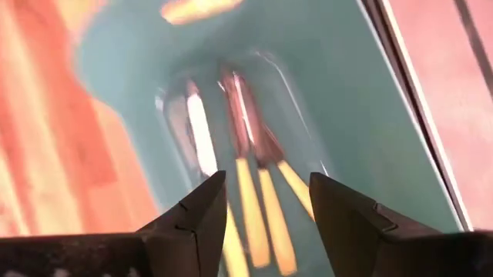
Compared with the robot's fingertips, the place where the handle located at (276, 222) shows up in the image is lower.
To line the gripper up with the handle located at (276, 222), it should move 1.5 cm right and 11.7 cm down.
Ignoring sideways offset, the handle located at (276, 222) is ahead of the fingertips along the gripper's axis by 11.5 cm.
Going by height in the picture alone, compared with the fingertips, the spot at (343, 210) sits lower.
